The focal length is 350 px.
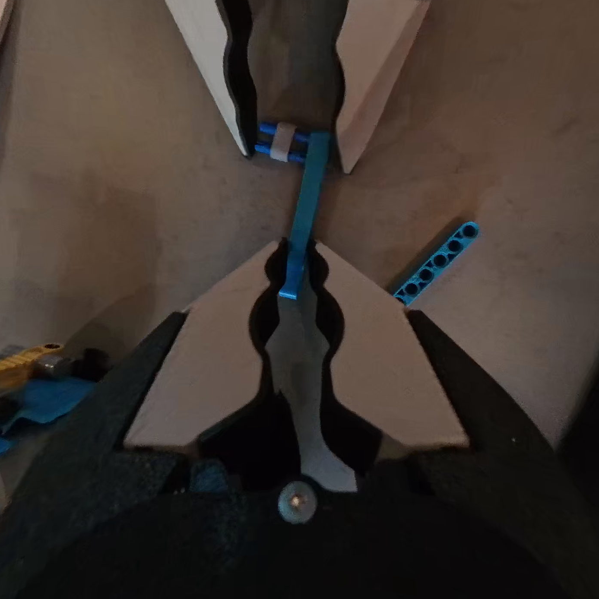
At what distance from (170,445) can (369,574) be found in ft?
0.125

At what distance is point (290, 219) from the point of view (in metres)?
0.154

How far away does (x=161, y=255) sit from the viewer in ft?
0.544

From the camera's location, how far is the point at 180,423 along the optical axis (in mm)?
69

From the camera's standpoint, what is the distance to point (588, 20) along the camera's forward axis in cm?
12.7

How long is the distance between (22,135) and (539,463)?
235mm

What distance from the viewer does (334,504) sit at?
53 millimetres

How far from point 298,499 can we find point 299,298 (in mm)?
107

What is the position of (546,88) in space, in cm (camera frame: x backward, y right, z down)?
(-13.2, 9.8, -8.5)

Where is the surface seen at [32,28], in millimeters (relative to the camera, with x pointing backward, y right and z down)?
(-160, -129, -131)

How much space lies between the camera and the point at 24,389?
0.415ft

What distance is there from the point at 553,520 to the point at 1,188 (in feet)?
0.790

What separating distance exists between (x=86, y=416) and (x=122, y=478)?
1.7cm

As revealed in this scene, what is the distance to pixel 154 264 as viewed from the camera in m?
0.167

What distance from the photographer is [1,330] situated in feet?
0.602

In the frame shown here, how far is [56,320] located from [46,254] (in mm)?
34

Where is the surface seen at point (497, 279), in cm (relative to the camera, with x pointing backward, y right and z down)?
(-14.5, 8.2, -0.9)

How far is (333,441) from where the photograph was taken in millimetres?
79
